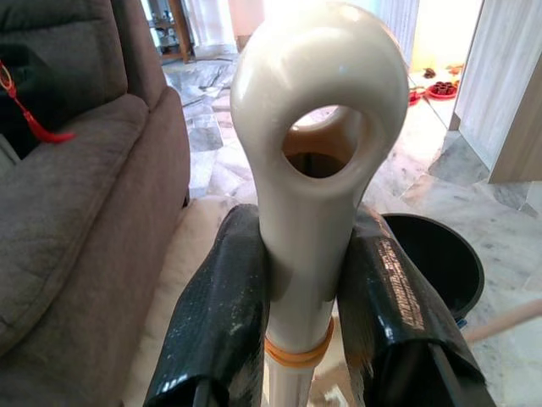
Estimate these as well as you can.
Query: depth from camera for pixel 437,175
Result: 131.3 cm
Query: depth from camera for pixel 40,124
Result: 74.1 cm
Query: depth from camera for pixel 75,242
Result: 55.2 cm
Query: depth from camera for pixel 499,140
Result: 116.8 cm
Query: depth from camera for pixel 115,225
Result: 70.5 cm
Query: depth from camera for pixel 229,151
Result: 158.6 cm
